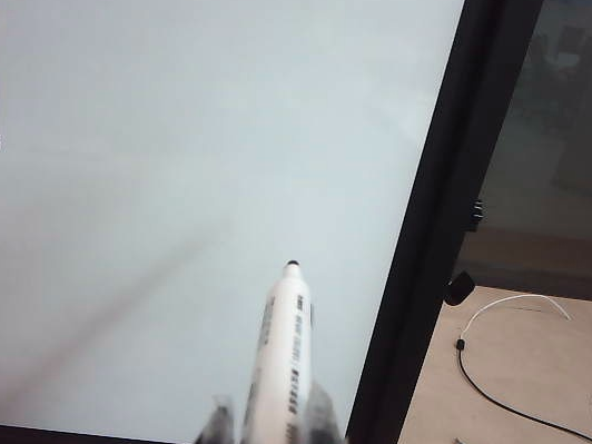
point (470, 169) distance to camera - 286mm
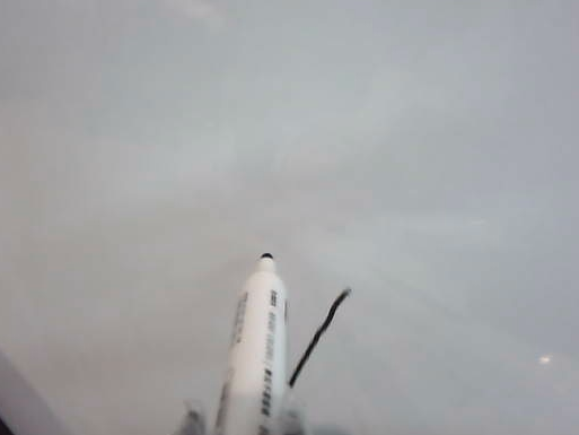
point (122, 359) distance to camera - 434mm
